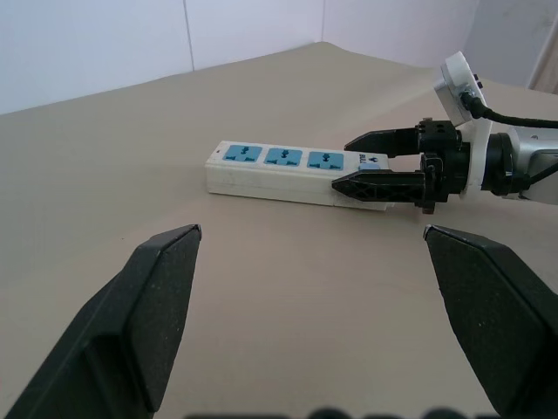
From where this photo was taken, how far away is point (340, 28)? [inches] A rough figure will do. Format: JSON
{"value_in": 36}
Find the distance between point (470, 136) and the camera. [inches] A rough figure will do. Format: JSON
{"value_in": 10}
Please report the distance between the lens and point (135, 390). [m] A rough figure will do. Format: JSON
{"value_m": 0.07}
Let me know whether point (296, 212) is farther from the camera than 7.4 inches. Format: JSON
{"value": true}
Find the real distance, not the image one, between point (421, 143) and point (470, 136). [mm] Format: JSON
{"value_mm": 36}
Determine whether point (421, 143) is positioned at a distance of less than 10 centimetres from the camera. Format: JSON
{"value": false}
